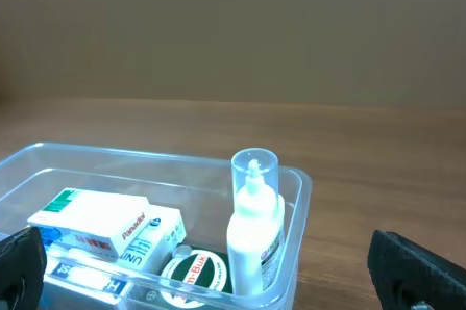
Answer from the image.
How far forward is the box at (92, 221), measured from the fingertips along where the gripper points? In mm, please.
about 167 millimeters
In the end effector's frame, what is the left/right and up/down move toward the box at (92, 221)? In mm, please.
left 113 millimeters, then down 138 millimeters
